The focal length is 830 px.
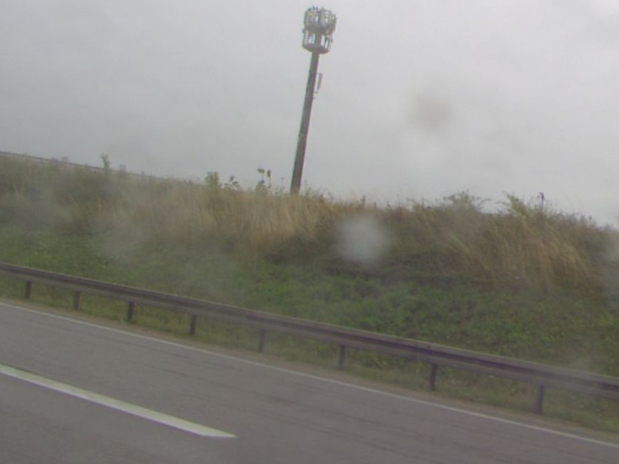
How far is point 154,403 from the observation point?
851cm

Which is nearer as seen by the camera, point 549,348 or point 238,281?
point 549,348

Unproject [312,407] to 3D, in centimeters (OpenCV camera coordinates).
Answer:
(5, 186, 924)

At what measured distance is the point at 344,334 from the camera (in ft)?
47.3

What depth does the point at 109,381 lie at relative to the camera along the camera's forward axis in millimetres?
9529

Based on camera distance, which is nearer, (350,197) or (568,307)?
(568,307)

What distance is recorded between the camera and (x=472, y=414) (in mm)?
10026

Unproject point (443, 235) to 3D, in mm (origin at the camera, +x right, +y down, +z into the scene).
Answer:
(3262, 73, 20023)

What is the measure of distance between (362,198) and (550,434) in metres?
14.0

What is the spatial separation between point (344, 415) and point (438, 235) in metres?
11.6

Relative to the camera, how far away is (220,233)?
2445 cm

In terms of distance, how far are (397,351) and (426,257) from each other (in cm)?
622

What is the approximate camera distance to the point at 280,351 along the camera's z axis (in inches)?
646

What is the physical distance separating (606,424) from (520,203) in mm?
17122

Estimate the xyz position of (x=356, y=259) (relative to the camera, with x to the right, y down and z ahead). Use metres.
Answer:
(1.20, 0.65, 20.66)

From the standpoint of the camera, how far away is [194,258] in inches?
930

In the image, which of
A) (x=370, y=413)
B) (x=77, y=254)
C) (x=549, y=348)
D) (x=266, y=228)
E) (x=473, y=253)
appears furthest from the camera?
(x=77, y=254)

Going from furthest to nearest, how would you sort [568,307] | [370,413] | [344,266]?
1. [344,266]
2. [568,307]
3. [370,413]

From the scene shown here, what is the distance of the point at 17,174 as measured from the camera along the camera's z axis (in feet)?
115

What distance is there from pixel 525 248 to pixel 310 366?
6.87 meters

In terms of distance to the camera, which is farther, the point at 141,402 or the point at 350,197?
the point at 350,197

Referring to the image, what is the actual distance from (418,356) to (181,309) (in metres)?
5.87

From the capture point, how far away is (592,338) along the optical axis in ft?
49.2
